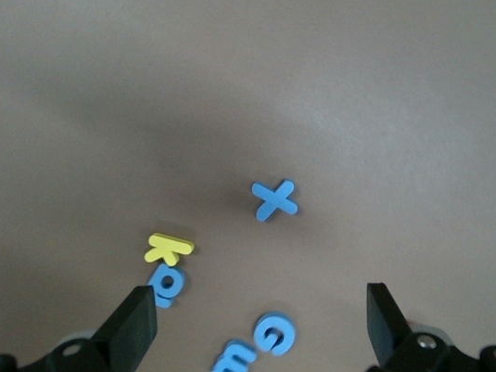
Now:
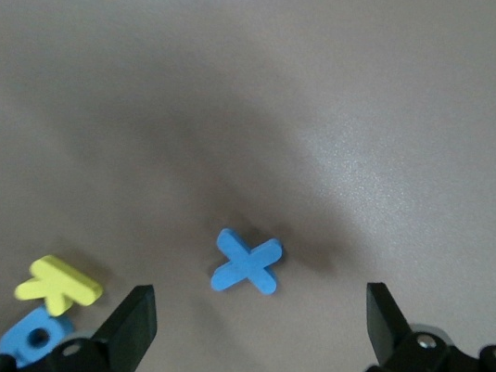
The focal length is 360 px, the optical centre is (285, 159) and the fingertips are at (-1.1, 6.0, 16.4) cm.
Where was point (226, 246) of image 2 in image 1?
[259, 192]
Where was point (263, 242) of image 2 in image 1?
[281, 183]
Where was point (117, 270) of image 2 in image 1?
[197, 228]
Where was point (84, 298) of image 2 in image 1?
[185, 250]
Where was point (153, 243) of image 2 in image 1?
[213, 205]
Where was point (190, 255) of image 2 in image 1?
[238, 206]
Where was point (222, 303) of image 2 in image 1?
[268, 229]
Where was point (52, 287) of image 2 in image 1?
[164, 249]
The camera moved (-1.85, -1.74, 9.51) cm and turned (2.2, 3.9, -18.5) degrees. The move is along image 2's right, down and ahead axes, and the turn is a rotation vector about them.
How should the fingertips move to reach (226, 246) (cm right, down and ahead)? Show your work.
In image 1: (259, 192)
Lens distortion: small
Without the rotation = (259, 192) rotated by (-2.2, -3.9, 18.5) degrees = (223, 192)
Parallax in y = 192 - 246 = -54 px
Pixels from centre = 192 - 159 = 33 px
Depth = (focal length * move down - pixels from centre * move ahead) / parallax = (360 * (-1.74) - 33 * 9.51) / (-54) = (-626.4 - 313.83) / (-54) = -940.23 / (-54) = 17.4 cm
Right of the camera = (x - centre x) * depth / focal length = (226 - 285) * 17.4 / 360 = -2.9 cm
Down from the camera = (y - centre y) * depth / focal length = (246 - 159) * 17.4 / 360 = 4.2 cm
Offset = (right, down, depth) - fingertips = (-2.9, 4.2, 17.4) - (-1.1, 6.0, 16.4) = (-1.8, -1.8, 1.0) cm
Between the fingers? maybe
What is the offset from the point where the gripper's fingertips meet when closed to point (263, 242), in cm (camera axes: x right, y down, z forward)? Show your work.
In image 1: (281, 183)
Lens distortion: small
Without the rotation = (281, 183) rotated by (-2.2, -3.9, 18.5) degrees = (247, 190)
Parallax in y = 190 - 242 = -52 px
Pixels from centre = 190 - 159 = 31 px
Depth = (focal length * move down - pixels from centre * move ahead) / parallax = (360 * (-1.74) - 31 * 9.51) / (-52) = (-626.4 - 294.81) / (-52) = -921.21 / (-52) = 17.7 cm
Right of the camera = (x - centre x) * depth / focal length = (263 - 285) * 17.7 / 360 = -1.1 cm
Down from the camera = (y - centre y) * depth / focal length = (242 - 159) * 17.7 / 360 = 4.1 cm
Offset = (right, down, depth) - fingertips = (-1.1, 4.1, 17.7) - (-1.1, 6.0, 16.4) = (0.0, -1.9, 1.3) cm
Between the fingers? no
